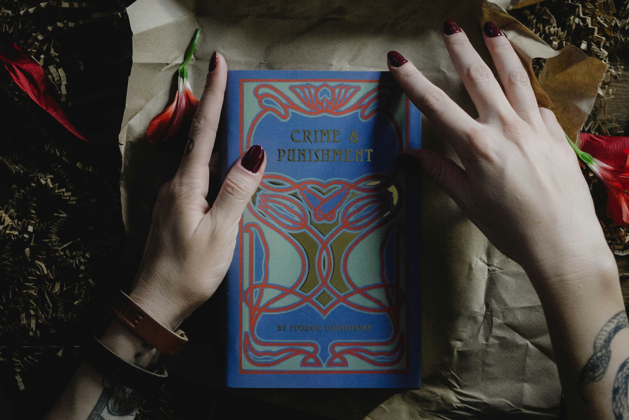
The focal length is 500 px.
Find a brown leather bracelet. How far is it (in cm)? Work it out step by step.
Pixel: (148, 327)
Edges: (116, 303), (180, 350)
Span in pixels = √((180 - 116)² + (350 - 303)²) = 79 px
True span ≈ 5.0 cm
Depth = focal length · true span / span in pixels = 500 · 5.0 / 79 = 31.6 cm
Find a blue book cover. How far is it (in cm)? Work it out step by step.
Pixel: (323, 231)
Edges: (321, 73), (328, 385)
Span in pixels = √((328 - 321)² + (385 - 73)²) = 312 px
True span ≈ 21.5 cm
Depth = focal length · true span / span in pixels = 500 · 21.5 / 312 = 34.5 cm
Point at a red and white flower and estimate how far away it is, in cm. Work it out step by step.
Pixel: (178, 104)
Edges: (156, 147), (199, 30)
Span in pixels = √((199 - 156)² + (147 - 30)²) = 125 px
True span ≈ 8.8 cm
Depth = focal length · true span / span in pixels = 500 · 8.8 / 125 = 35.2 cm
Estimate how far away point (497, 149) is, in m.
0.310
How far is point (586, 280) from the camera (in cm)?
30.4
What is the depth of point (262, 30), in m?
0.358
